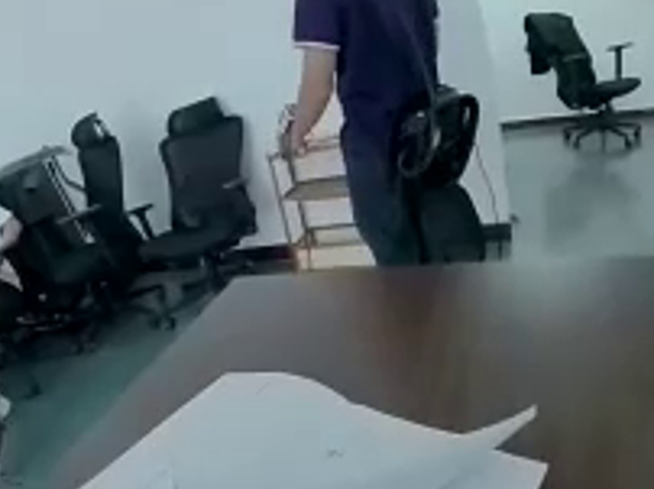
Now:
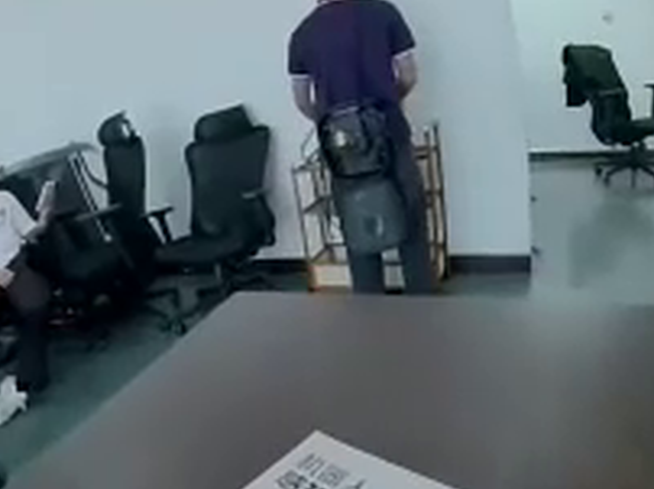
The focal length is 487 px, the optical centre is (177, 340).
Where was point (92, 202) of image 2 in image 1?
[70, 205]
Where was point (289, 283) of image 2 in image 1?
[275, 268]
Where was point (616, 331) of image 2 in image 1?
[610, 284]
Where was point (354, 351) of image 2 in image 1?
[358, 322]
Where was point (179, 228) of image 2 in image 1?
[160, 224]
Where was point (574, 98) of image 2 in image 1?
[539, 66]
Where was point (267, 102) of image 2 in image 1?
[237, 91]
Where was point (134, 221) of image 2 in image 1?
[114, 221]
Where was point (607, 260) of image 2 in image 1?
[581, 222]
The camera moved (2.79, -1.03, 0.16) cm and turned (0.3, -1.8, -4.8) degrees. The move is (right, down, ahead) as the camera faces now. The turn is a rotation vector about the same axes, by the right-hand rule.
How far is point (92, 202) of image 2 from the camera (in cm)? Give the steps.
Same point in image 1: (70, 205)
Lens distortion: small
Corrected for the turn = (70, 205) rotated by (-0.3, 1.8, 4.8) degrees = (98, 201)
Disparity in x = 98 - 92 = 6 px, too small to triangulate
Depth by eye ~ 313.3 cm
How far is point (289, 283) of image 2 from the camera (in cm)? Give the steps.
Same point in image 1: (275, 268)
Lens distortion: small
Corrected for the turn = (275, 268) rotated by (-0.3, 1.8, 4.8) degrees = (297, 279)
Disparity in x = 297 - 289 = 8 px, too small to triangulate
Depth by eye ~ 272.7 cm
